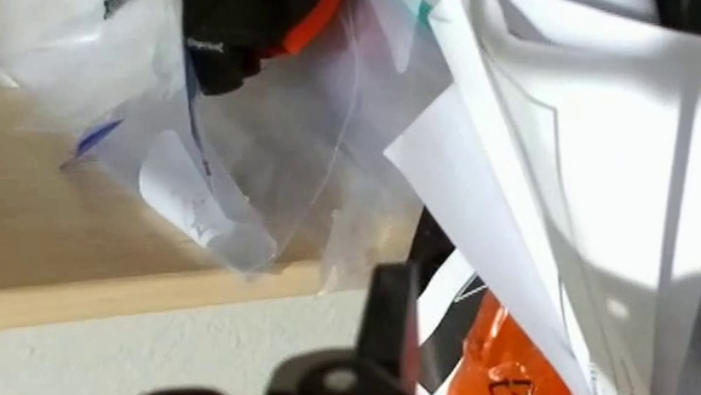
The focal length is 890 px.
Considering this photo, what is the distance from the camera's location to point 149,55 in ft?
1.66

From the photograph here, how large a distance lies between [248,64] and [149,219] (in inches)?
3.68

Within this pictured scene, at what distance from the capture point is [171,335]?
718 millimetres

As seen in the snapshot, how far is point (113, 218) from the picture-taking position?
1.479ft

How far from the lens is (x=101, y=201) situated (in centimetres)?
46.6

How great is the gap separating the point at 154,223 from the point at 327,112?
10.0 cm

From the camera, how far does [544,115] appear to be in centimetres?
19.2

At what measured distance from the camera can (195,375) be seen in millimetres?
742

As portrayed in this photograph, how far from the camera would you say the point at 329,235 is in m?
0.43

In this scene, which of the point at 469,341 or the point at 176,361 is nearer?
the point at 469,341

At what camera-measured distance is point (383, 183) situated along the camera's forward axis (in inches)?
16.65

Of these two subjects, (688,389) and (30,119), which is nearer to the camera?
(688,389)

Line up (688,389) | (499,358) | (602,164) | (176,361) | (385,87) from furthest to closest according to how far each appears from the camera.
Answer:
(176,361) → (385,87) → (499,358) → (688,389) → (602,164)

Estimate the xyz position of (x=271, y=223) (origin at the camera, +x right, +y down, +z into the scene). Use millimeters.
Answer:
(-36, 12, 427)

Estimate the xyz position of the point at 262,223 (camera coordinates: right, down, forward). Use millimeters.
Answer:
(-39, 12, 419)

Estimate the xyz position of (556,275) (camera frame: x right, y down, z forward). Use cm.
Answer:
(5.6, 2.1, 23.7)

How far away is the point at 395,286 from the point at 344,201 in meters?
0.29

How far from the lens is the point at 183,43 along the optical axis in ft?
1.23

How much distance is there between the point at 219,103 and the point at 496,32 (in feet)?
0.97

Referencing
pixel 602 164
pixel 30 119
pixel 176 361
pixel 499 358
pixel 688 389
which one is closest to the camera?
pixel 602 164

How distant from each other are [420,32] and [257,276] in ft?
0.43

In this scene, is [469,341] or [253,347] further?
[253,347]

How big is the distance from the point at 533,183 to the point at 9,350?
55.1 centimetres
